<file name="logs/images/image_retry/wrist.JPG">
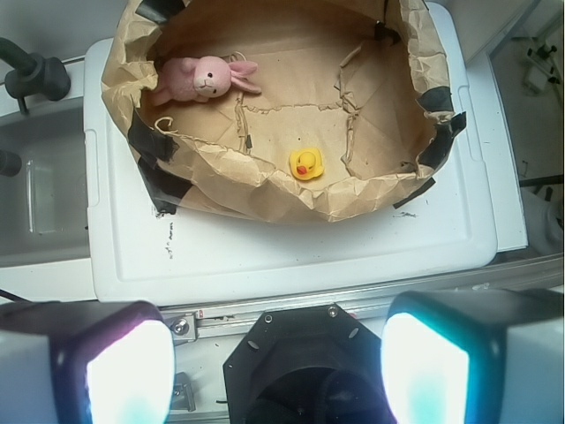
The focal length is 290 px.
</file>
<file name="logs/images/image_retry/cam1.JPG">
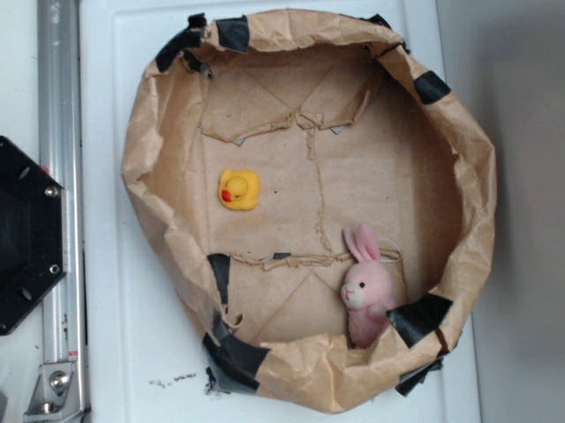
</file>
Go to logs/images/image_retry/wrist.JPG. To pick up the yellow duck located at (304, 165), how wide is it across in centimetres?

Something like 3.2 centimetres.

